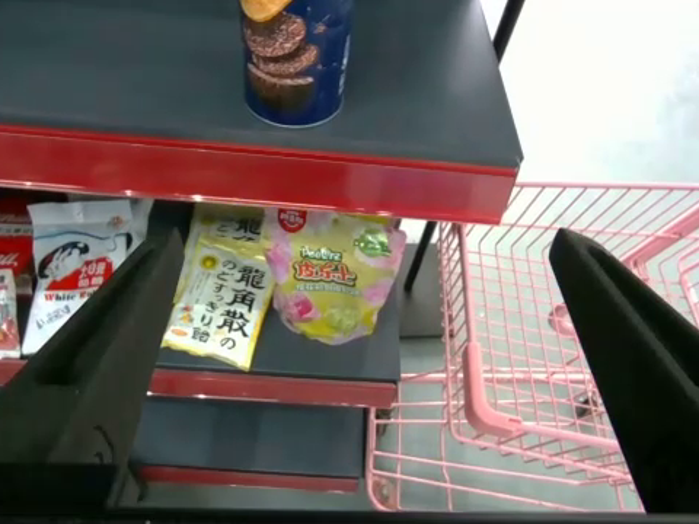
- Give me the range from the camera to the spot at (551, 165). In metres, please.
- About 1.755 metres.
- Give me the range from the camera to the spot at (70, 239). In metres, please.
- About 0.656 metres.
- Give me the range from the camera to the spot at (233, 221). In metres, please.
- About 0.742 metres.
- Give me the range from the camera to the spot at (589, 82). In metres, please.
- About 2.062 metres.
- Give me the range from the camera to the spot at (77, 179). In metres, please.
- About 0.298 metres.
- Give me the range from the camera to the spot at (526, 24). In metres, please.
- About 2.239 metres.
